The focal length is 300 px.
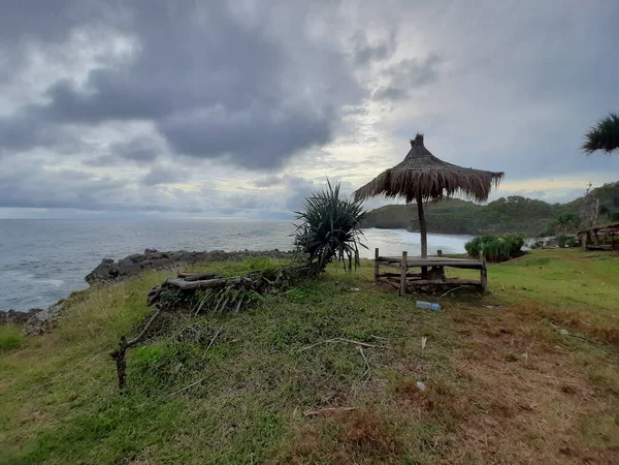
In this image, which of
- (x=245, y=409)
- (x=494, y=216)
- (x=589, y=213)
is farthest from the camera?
(x=494, y=216)

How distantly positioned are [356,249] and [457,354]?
3.47 metres

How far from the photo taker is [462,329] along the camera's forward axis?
4.05 m

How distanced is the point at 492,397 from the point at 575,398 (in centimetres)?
72

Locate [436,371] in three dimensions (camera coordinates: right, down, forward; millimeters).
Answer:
(1205, 1313, 2883)

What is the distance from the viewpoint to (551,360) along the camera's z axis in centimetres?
323

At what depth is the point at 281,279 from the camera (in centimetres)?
573

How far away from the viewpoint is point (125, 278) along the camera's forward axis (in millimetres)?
11008

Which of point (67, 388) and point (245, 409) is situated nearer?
point (245, 409)

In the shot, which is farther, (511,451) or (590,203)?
(590,203)

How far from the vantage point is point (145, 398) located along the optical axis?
2.66 m

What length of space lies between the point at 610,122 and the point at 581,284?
12160 mm

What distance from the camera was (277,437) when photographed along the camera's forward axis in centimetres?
207

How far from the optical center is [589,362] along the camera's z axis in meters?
3.15

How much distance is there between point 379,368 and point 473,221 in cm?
3803

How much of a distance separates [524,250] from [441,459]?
666 inches

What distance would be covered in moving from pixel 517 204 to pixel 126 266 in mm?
43238

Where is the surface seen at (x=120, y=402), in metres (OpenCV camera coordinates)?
(-1.63, 1.46, 2.62)

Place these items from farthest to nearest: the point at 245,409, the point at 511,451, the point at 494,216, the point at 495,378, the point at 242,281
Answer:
the point at 494,216, the point at 242,281, the point at 495,378, the point at 245,409, the point at 511,451

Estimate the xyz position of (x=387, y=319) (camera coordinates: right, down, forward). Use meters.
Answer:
(1.08, 1.21, 4.24)

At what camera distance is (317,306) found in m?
4.72

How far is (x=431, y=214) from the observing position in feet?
139

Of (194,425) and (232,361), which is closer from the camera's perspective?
(194,425)
